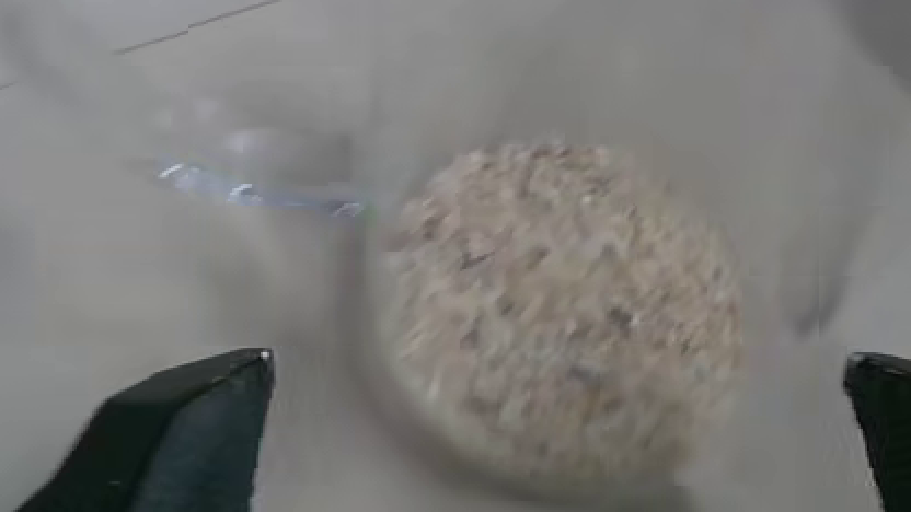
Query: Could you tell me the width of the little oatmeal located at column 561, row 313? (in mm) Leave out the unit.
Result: 58
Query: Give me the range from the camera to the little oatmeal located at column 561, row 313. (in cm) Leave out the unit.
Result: 13.1
